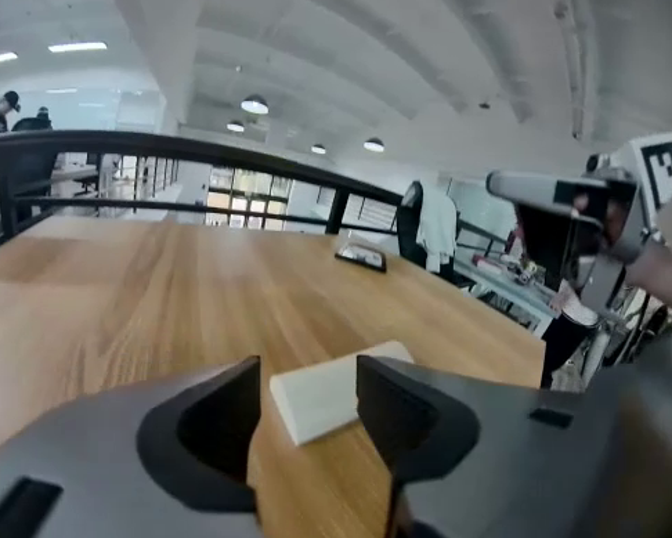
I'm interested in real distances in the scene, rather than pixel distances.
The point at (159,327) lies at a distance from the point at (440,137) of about 5.97 m.
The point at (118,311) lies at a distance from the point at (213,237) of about 0.34 m.
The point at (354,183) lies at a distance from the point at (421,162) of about 5.08 m.
